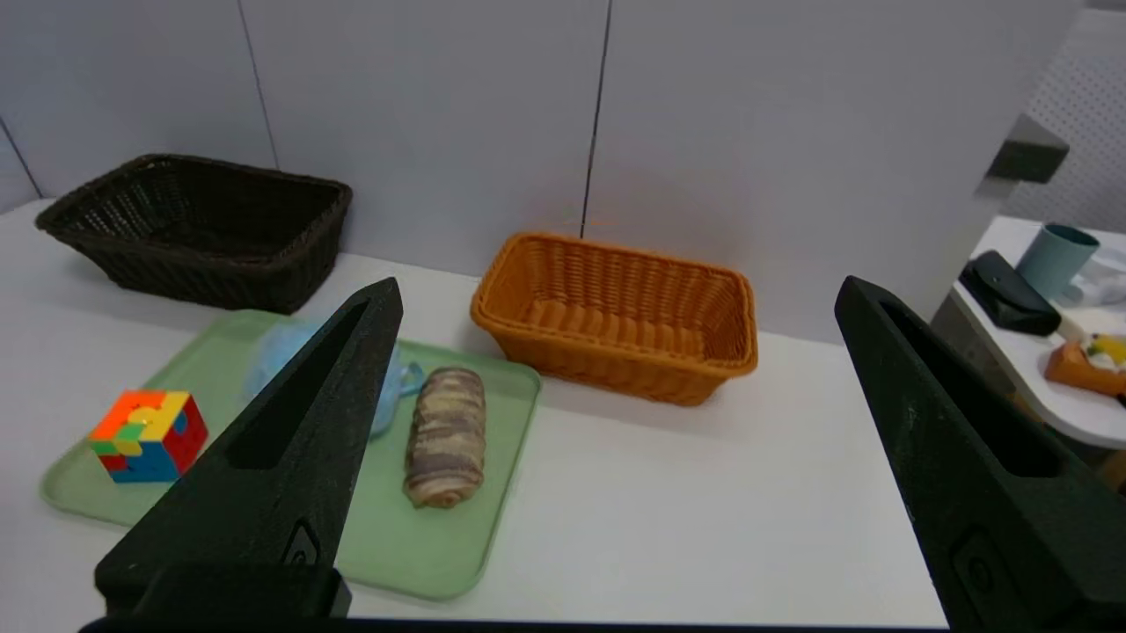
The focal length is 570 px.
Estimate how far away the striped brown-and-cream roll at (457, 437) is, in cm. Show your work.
Physical span ≈ 6.6 cm
Edges: (410, 435), (485, 439)
Span in pixels = √((485 − 410)² + (439 − 435)²) = 75 px
Depth = focal length × physical span / span in pixels = 570 × 6.6 / 75 = 50.2 cm
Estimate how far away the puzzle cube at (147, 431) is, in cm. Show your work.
Physical span ≈ 7.5 cm
Edges: (146, 391), (149, 481)
Span in pixels = √((149 − 146)² + (481 − 391)²) = 90 px
Depth = focal length × physical span / span in pixels = 570 × 7.5 / 90 = 47.5 cm
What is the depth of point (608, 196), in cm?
67.1
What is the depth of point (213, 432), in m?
0.53
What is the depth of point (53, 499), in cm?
46.2
